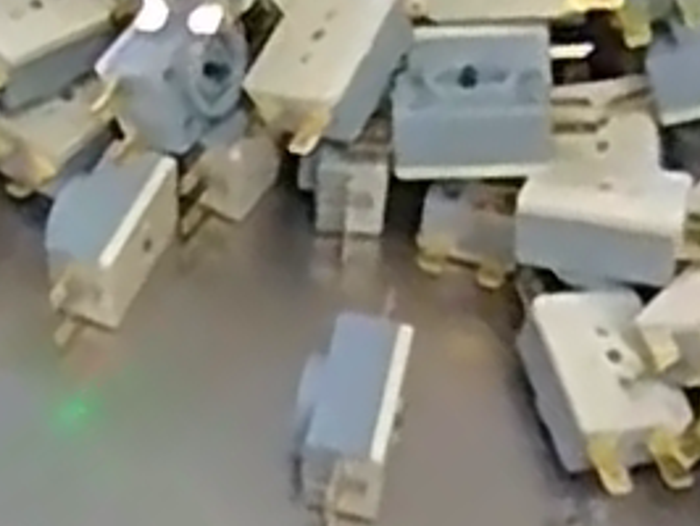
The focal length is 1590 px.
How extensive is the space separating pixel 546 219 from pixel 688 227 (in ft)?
0.11

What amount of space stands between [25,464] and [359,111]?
113mm

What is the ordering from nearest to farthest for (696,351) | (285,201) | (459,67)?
(696,351), (459,67), (285,201)

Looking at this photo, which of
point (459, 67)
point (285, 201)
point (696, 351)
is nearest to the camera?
point (696, 351)

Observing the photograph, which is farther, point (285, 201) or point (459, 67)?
point (285, 201)

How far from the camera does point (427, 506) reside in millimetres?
378

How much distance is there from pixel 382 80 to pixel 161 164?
0.188 ft

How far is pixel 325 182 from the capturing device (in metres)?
0.39

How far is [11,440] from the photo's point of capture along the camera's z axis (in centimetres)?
36.2

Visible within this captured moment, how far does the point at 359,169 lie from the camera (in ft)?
1.27

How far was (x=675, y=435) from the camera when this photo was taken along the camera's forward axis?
35.9cm

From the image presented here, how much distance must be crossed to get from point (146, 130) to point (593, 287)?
11.1 cm

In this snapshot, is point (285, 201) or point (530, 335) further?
point (285, 201)

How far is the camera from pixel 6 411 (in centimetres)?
36.8

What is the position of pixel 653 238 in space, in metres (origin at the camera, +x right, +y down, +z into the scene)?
(0.069, -0.006, 0.365)

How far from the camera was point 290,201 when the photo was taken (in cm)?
42.4

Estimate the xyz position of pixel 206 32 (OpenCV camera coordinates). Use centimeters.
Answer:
(-3.4, -5.4, 36.9)

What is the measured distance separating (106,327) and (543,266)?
4.14 inches

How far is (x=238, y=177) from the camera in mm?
400

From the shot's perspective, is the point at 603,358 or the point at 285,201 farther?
the point at 285,201

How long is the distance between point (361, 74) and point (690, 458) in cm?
11.6

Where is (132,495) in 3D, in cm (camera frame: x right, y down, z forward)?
(-4.7, 5.1, 35.0)

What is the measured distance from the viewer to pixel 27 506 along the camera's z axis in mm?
352
